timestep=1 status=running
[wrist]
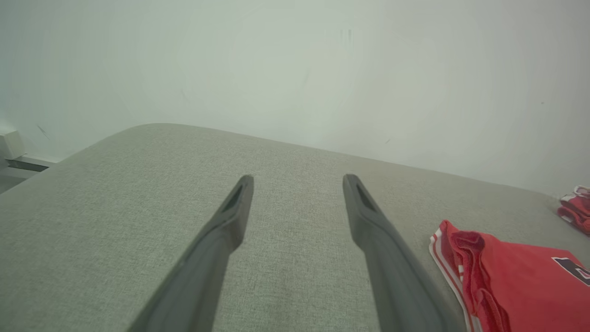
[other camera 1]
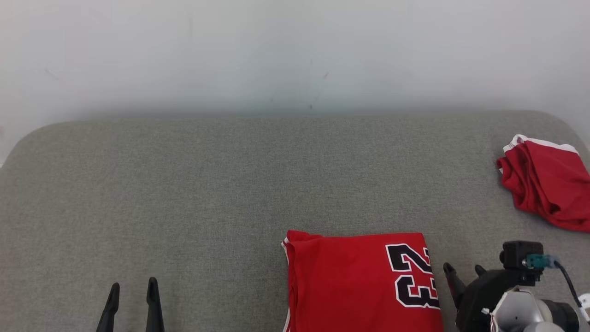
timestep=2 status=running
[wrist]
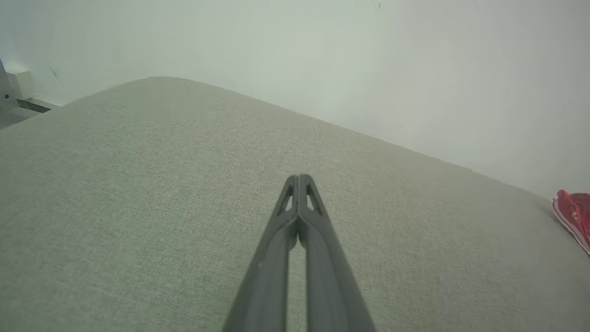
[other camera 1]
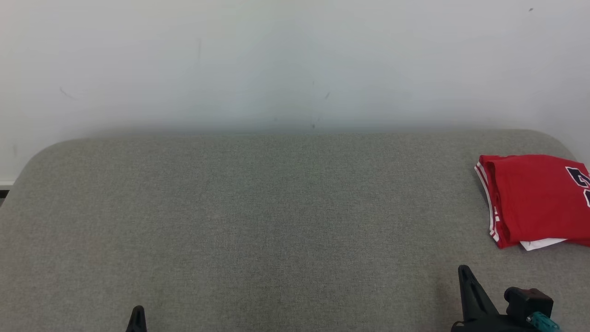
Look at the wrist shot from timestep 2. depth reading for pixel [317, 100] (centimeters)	61.3
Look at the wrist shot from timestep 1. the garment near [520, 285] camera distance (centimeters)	20.6
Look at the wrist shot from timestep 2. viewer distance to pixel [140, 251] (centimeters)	16.7
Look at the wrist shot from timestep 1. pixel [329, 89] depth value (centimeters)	57.8
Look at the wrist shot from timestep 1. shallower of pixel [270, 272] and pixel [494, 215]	pixel [270, 272]
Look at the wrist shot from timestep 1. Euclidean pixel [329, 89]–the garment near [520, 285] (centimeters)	51.8
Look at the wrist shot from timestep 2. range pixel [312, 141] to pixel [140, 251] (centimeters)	26.4
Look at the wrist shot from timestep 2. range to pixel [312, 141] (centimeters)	35.6
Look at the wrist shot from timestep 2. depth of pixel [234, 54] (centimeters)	56.6
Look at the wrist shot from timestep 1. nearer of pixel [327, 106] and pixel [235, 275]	pixel [235, 275]
